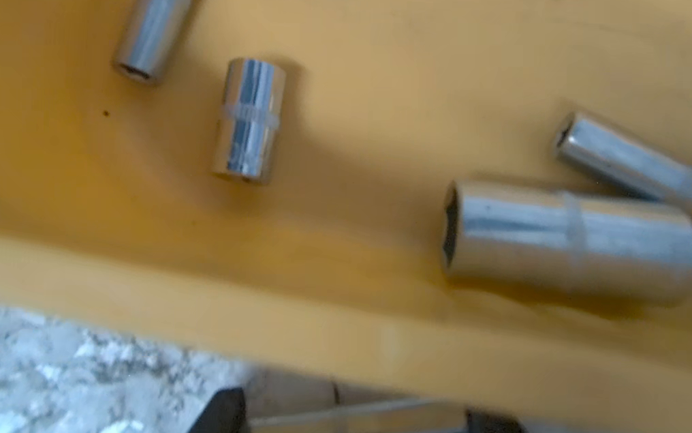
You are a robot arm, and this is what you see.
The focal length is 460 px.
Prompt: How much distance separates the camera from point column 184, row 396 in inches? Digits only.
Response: 4.3

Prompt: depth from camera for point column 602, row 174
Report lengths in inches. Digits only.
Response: 4.0

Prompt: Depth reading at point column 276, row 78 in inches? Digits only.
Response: 4.1

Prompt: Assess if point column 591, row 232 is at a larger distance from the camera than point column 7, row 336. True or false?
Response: false

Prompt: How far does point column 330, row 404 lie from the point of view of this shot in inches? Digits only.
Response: 4.2

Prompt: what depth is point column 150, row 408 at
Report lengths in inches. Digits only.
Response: 4.3

